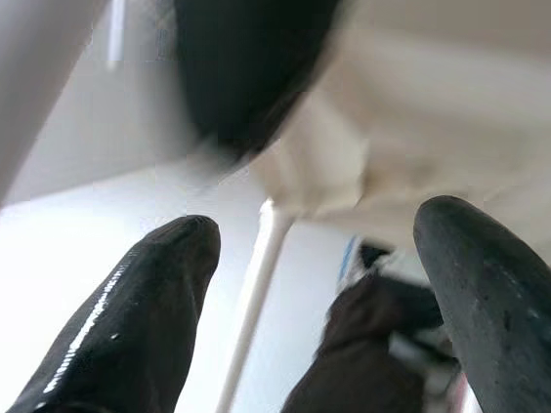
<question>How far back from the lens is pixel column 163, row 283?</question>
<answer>6.9 cm</answer>
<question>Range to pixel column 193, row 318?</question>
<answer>7.9 cm</answer>
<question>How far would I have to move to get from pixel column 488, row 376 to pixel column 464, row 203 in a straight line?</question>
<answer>3.7 cm</answer>
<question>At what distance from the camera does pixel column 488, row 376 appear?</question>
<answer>6.8 cm</answer>
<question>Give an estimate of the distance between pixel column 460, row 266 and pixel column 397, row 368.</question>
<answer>86.9 cm</answer>
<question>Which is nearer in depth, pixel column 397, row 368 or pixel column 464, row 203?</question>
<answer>Pixel column 464, row 203</answer>
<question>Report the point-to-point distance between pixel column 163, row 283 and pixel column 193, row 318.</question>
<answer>1.4 cm</answer>
